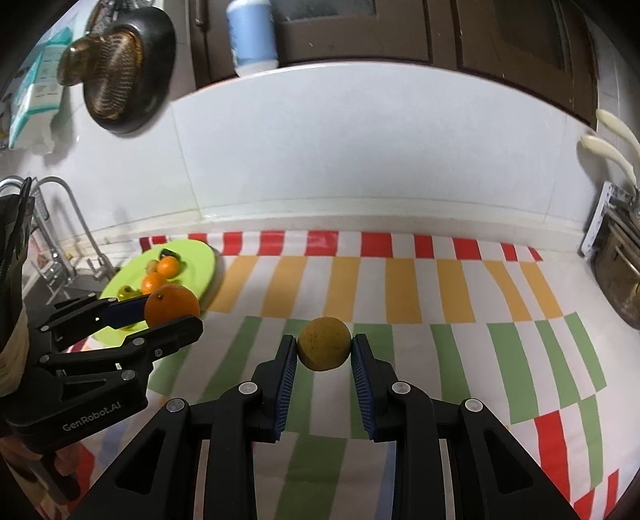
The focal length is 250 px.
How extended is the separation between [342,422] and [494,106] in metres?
0.392

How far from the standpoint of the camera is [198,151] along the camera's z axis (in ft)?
0.963

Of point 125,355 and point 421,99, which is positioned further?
point 421,99

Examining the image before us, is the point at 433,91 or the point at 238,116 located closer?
the point at 433,91

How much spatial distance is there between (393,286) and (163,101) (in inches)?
16.27

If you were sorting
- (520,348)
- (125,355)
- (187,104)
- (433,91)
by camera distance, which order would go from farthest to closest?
(187,104), (433,91), (520,348), (125,355)

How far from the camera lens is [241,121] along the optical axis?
10.43 inches

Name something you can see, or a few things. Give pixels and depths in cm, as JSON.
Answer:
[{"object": "smaller yellow fruit", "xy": [324, 349], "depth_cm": 11.0}]

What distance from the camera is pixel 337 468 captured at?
13.9cm

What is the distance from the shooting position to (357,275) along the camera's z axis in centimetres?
29.8

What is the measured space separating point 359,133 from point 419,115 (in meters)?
0.081

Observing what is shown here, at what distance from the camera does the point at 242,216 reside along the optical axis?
0.355m

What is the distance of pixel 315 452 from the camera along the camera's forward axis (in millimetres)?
150

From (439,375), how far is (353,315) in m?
0.107

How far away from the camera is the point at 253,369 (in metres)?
0.210

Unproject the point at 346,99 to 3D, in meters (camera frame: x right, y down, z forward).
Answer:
(0.027, -0.209, 0.239)

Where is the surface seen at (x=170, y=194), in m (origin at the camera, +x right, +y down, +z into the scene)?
(-0.261, -0.138, 0.344)

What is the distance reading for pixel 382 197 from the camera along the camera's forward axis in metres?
0.322
